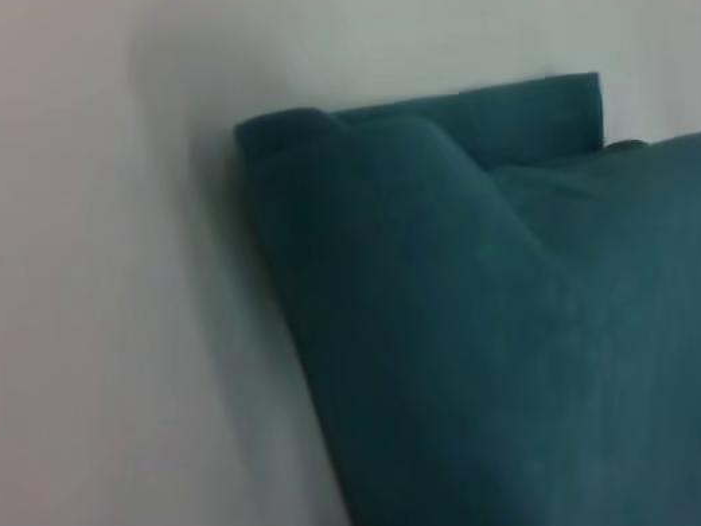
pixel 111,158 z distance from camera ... 0.148 m
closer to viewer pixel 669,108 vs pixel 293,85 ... Pixel 293,85
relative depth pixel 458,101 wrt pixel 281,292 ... 0.097 m
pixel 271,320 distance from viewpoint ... 0.176 m
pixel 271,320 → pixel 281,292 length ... 0.007 m
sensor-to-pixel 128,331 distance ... 0.144 m
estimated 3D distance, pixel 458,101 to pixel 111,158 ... 0.150 m
